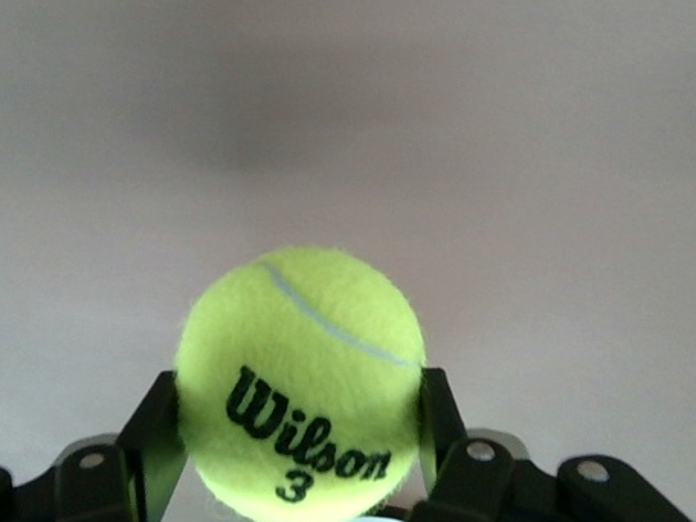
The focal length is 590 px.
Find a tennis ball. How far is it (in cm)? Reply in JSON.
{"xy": [301, 354], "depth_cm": 12.5}
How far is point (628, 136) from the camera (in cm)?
31.0
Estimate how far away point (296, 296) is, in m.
0.133
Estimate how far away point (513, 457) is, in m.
0.112
